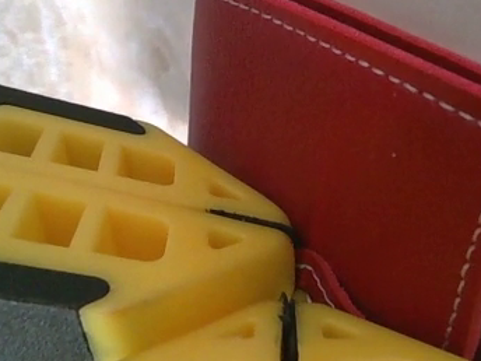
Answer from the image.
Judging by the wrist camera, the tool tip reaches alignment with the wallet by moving up.
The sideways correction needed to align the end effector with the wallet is 0.015 metres right.
